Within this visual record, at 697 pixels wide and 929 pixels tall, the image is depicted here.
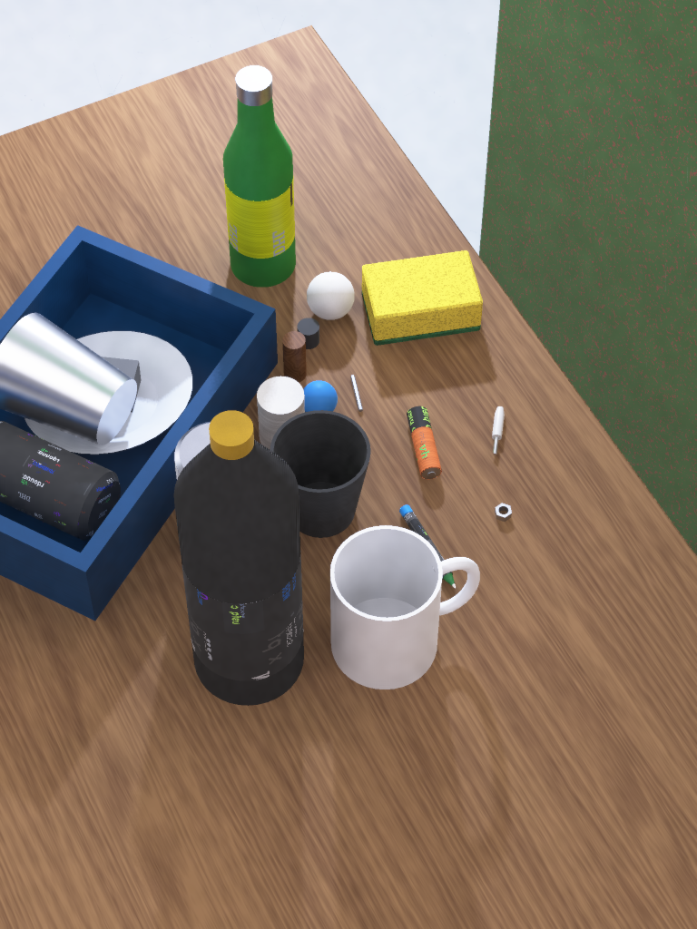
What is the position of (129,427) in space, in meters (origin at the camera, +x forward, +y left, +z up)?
(1.721, 0.186, 0.031)

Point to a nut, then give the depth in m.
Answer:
[503,508], 1.694 m

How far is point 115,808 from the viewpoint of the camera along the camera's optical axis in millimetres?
1540

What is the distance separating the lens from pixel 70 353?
165.7cm

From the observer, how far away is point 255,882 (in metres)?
1.51

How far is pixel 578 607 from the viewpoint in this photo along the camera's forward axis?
5.390 ft

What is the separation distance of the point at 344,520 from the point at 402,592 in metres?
0.08

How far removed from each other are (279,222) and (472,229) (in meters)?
1.30

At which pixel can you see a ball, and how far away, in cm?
(330, 296), 178.1 cm

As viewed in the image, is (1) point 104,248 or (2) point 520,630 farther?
(1) point 104,248

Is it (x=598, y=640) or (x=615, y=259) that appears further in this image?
(x=615, y=259)

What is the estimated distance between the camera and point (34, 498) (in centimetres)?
164.3

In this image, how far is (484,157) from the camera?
10.249 ft

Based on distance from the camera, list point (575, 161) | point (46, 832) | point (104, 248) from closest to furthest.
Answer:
point (46, 832), point (104, 248), point (575, 161)

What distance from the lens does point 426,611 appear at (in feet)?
5.00

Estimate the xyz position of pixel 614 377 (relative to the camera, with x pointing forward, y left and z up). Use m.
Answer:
(2.264, -0.298, 0.097)

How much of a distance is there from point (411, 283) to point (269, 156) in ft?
0.57

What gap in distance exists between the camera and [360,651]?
1559 mm

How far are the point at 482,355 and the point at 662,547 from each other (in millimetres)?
246
